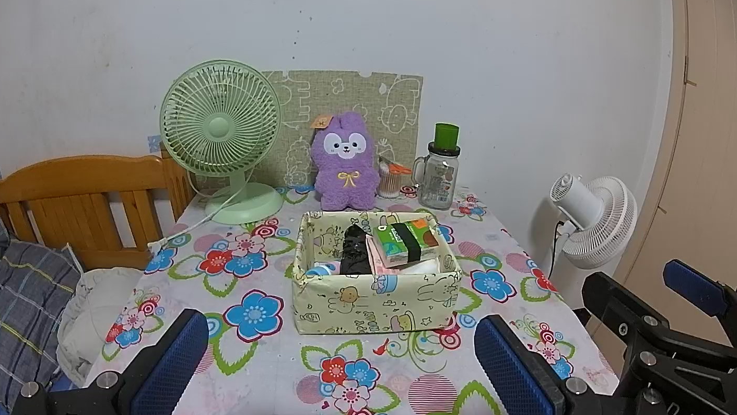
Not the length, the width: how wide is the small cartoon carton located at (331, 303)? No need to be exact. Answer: About 20cm across.
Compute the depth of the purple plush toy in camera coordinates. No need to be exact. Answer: It's 67cm away.
